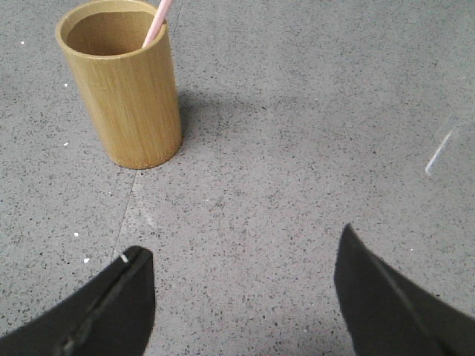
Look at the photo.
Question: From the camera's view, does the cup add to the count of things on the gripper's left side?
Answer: yes

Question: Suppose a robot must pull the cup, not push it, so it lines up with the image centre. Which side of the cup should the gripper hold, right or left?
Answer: right

